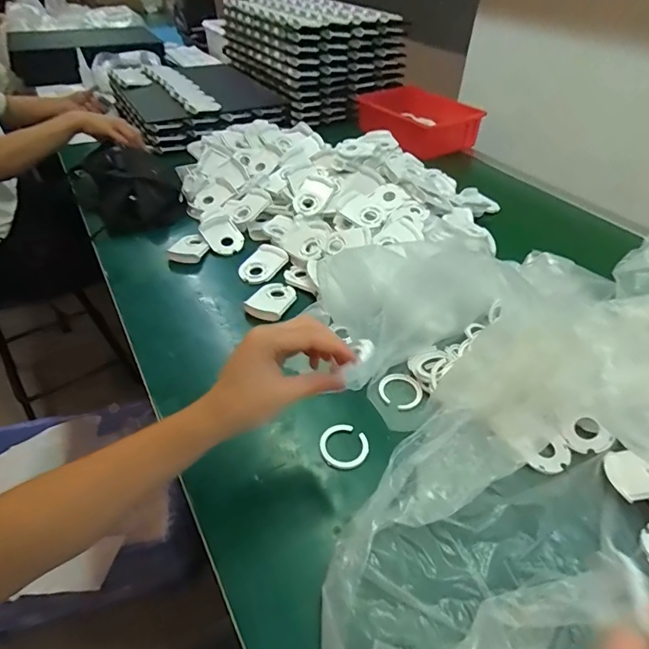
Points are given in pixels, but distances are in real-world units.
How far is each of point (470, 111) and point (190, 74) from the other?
0.90 metres

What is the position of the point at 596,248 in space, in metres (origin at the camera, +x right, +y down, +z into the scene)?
(0.717, -0.200, 1.146)

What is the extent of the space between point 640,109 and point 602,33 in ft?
1.15

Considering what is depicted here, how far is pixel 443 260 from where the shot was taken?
0.56 metres

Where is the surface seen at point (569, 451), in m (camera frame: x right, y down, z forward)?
(0.266, 0.138, 0.472)

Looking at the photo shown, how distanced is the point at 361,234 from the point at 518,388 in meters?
0.36

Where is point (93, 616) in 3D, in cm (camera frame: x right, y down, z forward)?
(-51.9, 65.6, 97.7)

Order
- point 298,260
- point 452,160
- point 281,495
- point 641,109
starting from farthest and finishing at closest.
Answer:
point 641,109, point 452,160, point 298,260, point 281,495

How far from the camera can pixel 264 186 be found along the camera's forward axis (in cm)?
84.6

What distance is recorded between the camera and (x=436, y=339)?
0.57 meters

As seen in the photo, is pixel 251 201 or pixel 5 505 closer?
pixel 5 505

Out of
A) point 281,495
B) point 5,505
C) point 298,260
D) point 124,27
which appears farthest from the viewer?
point 124,27

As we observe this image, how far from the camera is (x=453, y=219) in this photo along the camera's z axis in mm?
807

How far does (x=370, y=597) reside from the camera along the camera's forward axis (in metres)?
0.35

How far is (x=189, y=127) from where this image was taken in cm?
106.5

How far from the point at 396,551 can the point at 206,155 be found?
809 millimetres

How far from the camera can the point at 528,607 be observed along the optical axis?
350 millimetres

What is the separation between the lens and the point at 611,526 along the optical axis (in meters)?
0.41

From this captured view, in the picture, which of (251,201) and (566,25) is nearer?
(251,201)

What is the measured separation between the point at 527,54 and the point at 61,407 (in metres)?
2.14

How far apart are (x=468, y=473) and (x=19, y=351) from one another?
182.4 cm

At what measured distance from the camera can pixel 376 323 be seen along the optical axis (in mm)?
540

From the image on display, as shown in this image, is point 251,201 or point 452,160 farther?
point 452,160
